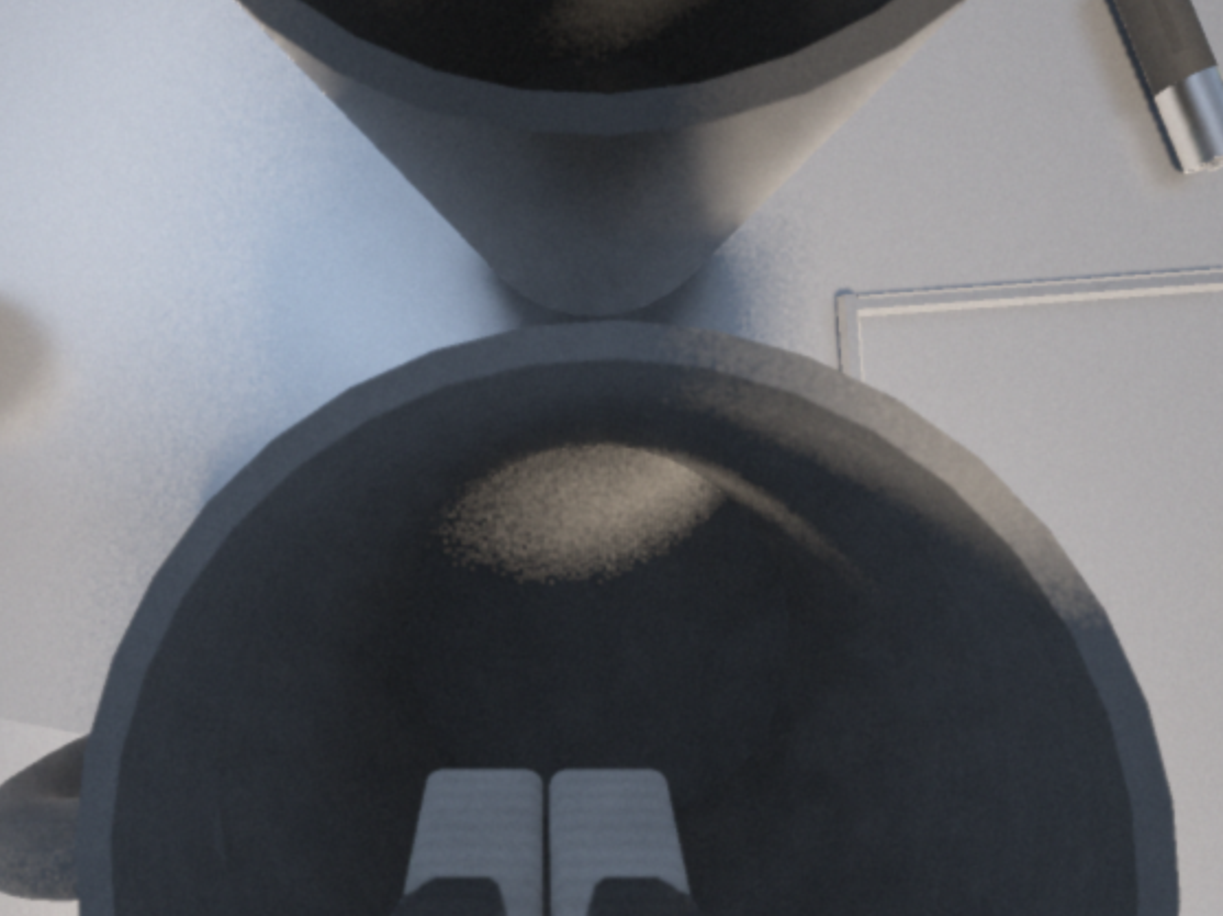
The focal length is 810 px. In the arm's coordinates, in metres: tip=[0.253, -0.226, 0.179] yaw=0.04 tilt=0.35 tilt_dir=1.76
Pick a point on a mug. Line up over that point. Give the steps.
Mug: at (618, 618)
Where the gripper would land: (571, 640)
Offset right in the picture ≈ 0.010 m
Offset up in the picture ≈ 0.005 m
Picture right, in the arm's axes = (cos(yaw), sin(yaw)) = (cos(0.04), sin(0.04)) = (0.999, 0.040)
Picture up, in the arm's axes = (-sin(yaw), cos(yaw)) = (-0.040, 0.999)
Move = offset right × picture right + offset up × picture up = 0.010 × (0.999, 0.040) + 0.005 × (-0.040, 0.999) = (0.010, 0.005) m
Goal = tip + move = (0.253, -0.226) + (0.010, 0.005) = (0.263, -0.221) m
Length of the move = √(0.010² + 0.005²) = 0.011 m
Lined up before moving (within 0.02 m)? 0.011 < 0.02, so yes
